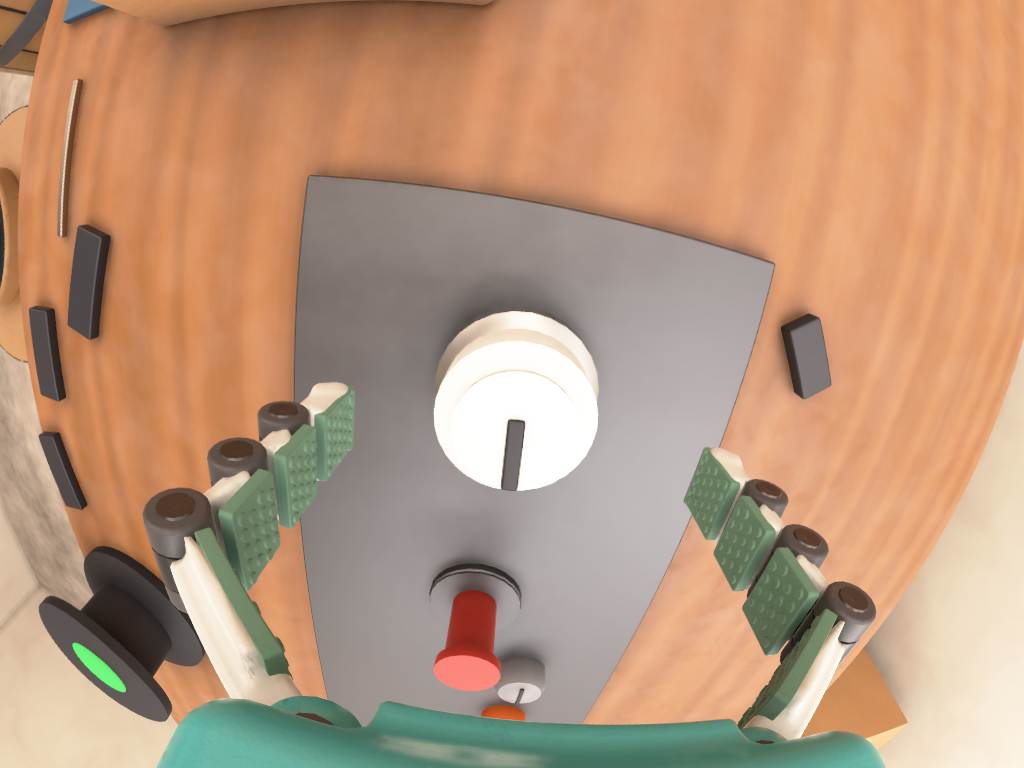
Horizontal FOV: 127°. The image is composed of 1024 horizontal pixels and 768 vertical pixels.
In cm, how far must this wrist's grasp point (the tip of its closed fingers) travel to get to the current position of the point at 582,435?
6.5

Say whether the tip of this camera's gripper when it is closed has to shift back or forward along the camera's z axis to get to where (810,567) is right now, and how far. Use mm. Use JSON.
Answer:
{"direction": "back", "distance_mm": 60}

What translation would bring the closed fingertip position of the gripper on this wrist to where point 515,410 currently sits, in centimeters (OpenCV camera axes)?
(-0.4, -1.0, 4.9)

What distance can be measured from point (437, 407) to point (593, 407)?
71 millimetres

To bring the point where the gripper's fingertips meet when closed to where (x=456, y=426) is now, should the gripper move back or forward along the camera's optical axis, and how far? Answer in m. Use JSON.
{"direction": "forward", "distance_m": 0.052}

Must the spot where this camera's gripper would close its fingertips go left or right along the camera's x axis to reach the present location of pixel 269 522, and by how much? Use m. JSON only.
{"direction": "left", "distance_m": 0.060}

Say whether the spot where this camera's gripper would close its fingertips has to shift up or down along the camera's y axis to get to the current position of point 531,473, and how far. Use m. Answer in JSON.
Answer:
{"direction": "down", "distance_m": 0.020}

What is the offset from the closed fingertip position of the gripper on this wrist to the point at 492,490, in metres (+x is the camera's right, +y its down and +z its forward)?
(-0.018, 0.045, 0.136)

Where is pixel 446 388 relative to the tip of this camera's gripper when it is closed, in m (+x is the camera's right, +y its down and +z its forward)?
(-0.035, -0.019, 0.057)

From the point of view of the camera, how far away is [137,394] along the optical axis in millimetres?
282

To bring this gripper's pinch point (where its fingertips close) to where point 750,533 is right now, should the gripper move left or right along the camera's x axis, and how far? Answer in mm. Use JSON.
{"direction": "right", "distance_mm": 59}

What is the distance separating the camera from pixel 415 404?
0.27 m

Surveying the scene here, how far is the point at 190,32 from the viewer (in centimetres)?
19.1

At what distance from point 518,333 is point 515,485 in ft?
0.23

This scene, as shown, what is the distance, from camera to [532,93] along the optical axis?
215 mm

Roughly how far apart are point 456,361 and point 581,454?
73mm

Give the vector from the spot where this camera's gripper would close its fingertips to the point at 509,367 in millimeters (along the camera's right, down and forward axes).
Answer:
(-7, -28, 47)

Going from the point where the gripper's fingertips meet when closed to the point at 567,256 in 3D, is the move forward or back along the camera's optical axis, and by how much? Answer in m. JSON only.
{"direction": "forward", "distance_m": 0.086}

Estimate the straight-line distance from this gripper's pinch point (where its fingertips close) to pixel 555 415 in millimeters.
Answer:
52

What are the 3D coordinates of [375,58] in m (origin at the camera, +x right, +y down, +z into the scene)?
(-0.076, -0.182, 0.207)
